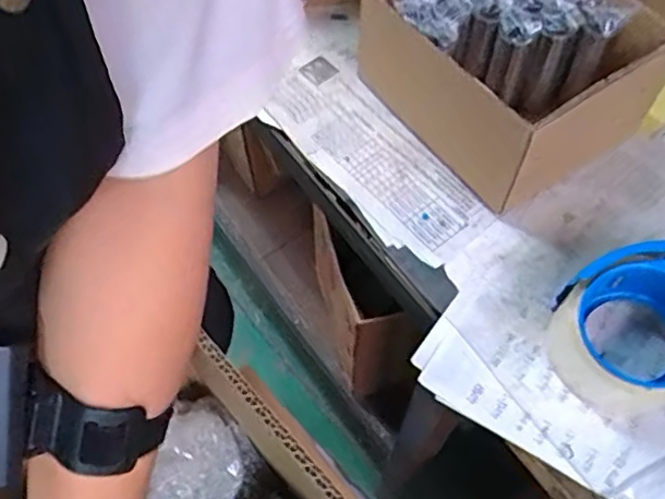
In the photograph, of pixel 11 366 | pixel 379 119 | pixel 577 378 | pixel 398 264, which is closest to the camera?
pixel 11 366

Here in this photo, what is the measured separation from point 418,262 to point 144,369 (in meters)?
0.25

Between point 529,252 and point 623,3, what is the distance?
0.18 meters

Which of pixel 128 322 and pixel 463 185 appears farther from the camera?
pixel 463 185

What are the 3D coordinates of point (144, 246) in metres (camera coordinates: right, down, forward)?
(-0.083, -0.001, 0.278)

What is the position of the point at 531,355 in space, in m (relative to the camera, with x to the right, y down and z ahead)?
(0.135, 0.073, 0.446)

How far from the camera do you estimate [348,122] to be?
547mm

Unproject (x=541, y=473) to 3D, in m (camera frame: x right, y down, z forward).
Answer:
(0.139, 0.150, 0.431)

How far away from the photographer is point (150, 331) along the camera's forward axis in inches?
11.43

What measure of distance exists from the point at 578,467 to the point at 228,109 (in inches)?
12.25

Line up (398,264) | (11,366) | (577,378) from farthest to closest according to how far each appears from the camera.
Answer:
(398,264)
(577,378)
(11,366)

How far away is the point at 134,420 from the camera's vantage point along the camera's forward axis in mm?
296

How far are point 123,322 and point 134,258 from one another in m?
0.03

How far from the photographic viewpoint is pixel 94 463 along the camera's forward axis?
288mm

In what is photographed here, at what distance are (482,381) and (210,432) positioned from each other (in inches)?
7.35

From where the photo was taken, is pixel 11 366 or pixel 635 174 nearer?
pixel 11 366

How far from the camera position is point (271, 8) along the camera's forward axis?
0.27 metres

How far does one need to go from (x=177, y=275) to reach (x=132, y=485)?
0.364ft

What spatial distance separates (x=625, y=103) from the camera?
51.8 cm

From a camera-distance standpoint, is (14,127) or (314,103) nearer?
(14,127)

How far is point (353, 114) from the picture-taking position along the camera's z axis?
0.55 metres

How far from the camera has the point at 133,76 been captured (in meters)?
0.23

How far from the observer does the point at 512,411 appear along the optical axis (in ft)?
1.40
